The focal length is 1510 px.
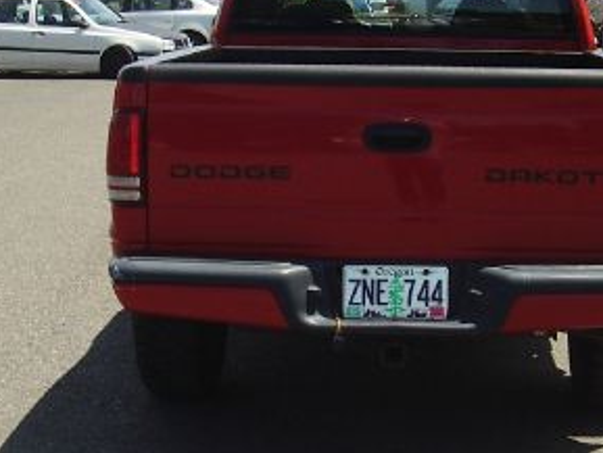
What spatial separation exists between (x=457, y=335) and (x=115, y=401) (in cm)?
182

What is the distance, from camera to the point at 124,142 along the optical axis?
502 centimetres

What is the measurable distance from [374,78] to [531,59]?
177 centimetres

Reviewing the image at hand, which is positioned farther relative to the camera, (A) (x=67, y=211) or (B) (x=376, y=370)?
(A) (x=67, y=211)

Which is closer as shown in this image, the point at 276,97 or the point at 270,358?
the point at 276,97

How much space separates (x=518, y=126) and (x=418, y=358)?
7.89 ft

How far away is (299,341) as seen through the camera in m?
7.41

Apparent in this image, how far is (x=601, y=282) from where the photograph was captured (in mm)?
4830

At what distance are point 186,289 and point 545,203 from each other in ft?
3.96

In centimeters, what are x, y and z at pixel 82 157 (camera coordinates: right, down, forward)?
(-216, -68, 1499)

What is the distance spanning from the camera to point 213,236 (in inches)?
199

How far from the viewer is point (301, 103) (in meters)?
4.90

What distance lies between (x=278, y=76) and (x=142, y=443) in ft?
5.10

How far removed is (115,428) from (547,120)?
82.4 inches

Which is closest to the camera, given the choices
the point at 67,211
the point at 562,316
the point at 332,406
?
the point at 562,316

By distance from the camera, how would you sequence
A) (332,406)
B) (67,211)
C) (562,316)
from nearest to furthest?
(562,316), (332,406), (67,211)

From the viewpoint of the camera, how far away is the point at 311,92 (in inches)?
192

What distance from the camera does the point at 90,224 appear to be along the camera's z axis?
1081cm

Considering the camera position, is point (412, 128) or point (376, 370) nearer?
point (412, 128)

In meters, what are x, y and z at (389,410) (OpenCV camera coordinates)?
(0.36, 0.75, 6.13)

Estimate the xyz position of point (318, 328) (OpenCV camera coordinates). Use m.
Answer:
(0.06, 0.34, 4.95)

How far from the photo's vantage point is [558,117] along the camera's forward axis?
15.9ft

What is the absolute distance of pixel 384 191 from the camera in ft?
16.2
